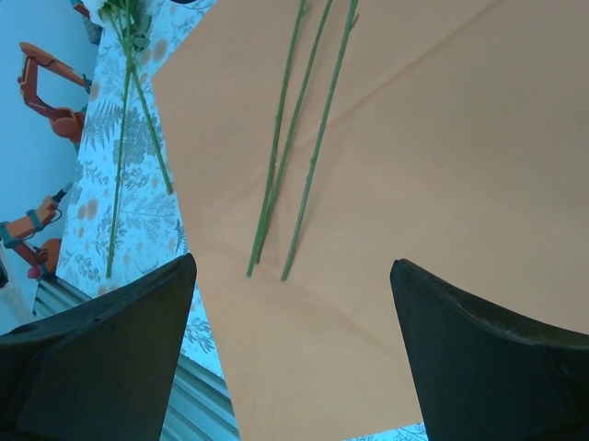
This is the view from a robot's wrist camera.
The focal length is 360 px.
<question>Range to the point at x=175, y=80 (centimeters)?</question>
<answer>roughly 54 cm</answer>
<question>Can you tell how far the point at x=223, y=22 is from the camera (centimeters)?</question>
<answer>roughly 49 cm</answer>
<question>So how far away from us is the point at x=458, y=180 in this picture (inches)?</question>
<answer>roughly 12 in</answer>
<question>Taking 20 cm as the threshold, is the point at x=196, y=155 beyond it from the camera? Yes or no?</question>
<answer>yes</answer>
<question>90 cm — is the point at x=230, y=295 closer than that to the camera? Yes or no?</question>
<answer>yes</answer>
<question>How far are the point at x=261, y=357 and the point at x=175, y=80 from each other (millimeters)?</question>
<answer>roughly 418 mm</answer>
